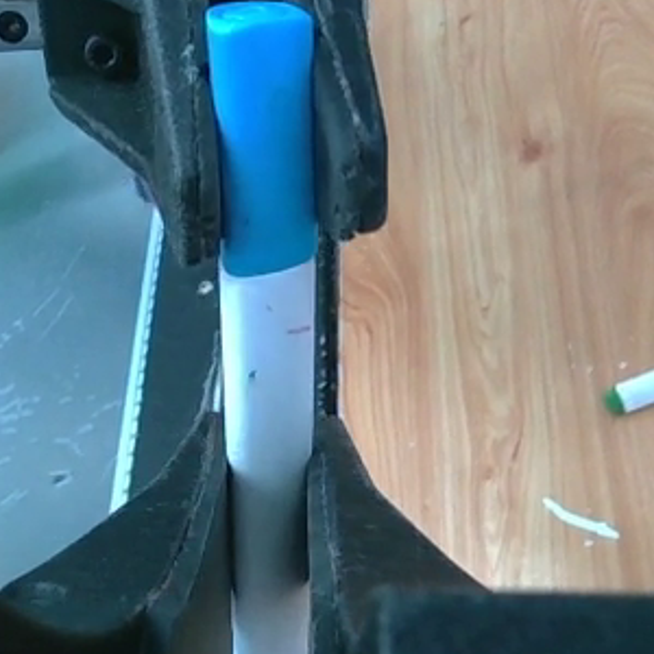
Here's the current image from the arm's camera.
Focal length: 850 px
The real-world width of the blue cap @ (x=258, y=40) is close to 0.011 metres.
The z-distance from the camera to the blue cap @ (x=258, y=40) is 0.091 metres.
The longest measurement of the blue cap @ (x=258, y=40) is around 0.031 metres.
